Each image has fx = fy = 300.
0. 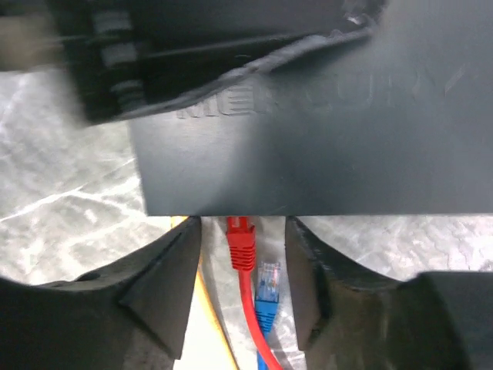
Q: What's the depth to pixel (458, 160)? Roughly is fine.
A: Around 0.11 m.
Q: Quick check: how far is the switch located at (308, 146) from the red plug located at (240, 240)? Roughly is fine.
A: About 0.06 m apart.
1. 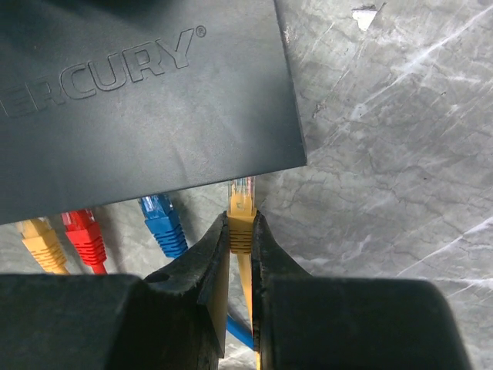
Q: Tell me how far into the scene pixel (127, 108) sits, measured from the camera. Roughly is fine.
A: Depth: 0.12 m.
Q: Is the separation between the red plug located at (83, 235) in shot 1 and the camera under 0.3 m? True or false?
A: true
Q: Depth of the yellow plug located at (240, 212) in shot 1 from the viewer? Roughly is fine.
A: It's 0.14 m away.
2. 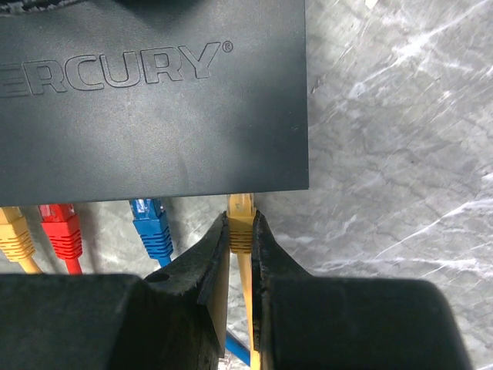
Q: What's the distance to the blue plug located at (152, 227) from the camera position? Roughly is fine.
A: Around 0.14 m.
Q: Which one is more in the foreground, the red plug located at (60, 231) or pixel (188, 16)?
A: Closer: pixel (188, 16)
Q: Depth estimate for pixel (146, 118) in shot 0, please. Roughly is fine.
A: Around 0.13 m.
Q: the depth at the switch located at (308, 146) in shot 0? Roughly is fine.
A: It's 0.12 m away.
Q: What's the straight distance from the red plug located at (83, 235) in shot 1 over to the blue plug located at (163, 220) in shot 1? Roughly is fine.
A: That's roughly 0.05 m.
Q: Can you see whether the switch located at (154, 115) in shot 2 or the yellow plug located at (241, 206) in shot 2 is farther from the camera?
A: I'd go with the yellow plug.
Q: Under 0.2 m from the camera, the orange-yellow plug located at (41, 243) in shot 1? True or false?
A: true
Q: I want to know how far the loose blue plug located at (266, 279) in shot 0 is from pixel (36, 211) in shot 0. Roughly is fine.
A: roughly 0.15 m
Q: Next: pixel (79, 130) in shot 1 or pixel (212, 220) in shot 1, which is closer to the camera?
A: Pretty sure it's pixel (79, 130) in shot 1.
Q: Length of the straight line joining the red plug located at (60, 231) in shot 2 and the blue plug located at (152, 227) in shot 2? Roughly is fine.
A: Around 0.05 m.
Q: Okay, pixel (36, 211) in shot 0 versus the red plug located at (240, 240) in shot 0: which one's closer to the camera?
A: I'd say the red plug located at (240, 240) in shot 0.
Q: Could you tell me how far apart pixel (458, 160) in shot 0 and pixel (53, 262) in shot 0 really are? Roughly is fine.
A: Best guess: 0.23 m.
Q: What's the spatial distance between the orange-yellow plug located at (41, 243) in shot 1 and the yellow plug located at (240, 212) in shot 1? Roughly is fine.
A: About 0.11 m.
